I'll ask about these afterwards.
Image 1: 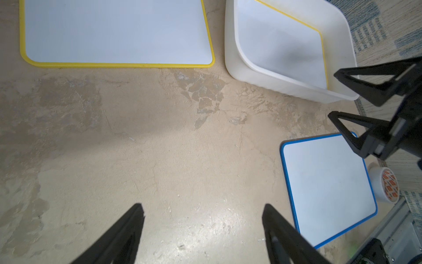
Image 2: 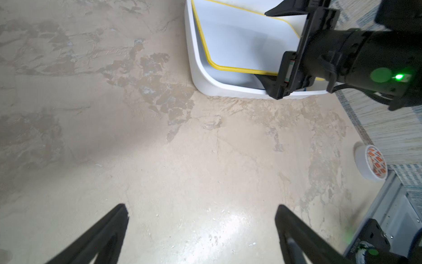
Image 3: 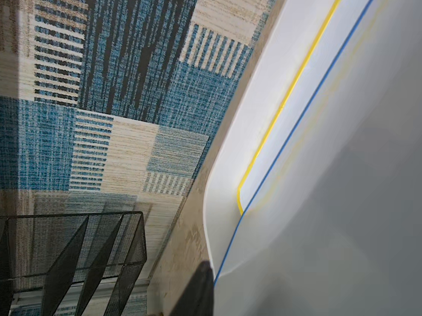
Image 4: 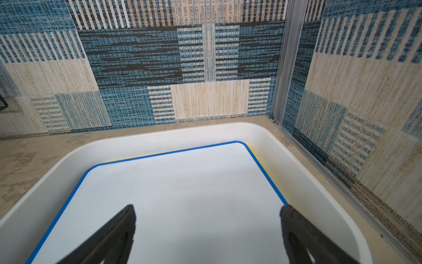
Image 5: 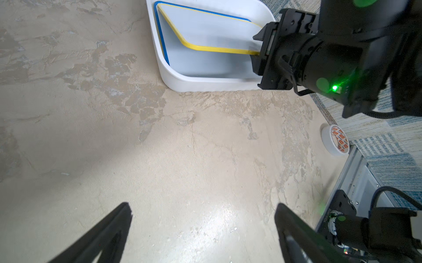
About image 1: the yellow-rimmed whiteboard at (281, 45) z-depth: 38.0 centimeters.
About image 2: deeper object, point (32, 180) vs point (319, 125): Point (319, 125).
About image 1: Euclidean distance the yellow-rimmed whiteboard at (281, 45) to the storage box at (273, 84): 14.5 centimeters.
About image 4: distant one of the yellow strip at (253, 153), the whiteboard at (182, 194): The yellow strip.
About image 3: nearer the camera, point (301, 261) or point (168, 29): Point (301, 261).
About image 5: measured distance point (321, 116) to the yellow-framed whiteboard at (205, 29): 45.7 centimeters.
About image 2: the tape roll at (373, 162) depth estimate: 47.0 centimeters.
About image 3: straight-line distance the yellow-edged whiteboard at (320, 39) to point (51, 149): 53.2 centimeters.
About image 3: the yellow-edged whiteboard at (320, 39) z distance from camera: 23.6 centimeters.
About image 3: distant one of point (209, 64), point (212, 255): Point (209, 64).
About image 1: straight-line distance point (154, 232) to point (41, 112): 22.2 centimeters.
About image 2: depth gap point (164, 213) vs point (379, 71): 6.7 centimeters.
